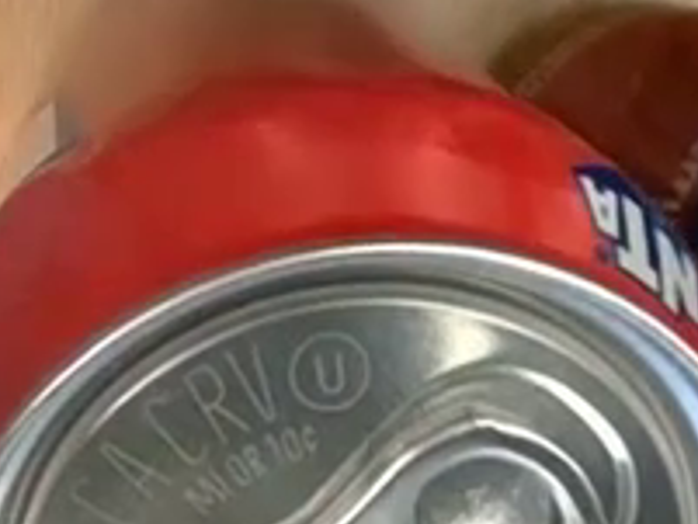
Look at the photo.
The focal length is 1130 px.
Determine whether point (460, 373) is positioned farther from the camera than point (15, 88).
No
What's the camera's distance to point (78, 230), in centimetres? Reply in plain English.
Looking through the camera, point (78, 230) is about 7.9 centimetres away.
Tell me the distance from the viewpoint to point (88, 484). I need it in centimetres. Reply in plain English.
The distance between the lens and point (88, 484) is 7.3 centimetres.
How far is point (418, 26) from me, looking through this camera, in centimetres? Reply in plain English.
Point (418, 26) is at a depth of 20.5 centimetres.
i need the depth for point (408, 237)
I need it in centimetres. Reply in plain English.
From the lens, point (408, 237) is about 7.4 centimetres away.
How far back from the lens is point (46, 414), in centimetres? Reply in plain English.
In this image, the depth of point (46, 414) is roughly 7.1 centimetres.
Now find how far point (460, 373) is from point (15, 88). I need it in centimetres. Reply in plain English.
The distance from point (15, 88) to point (460, 373) is 13.0 centimetres.
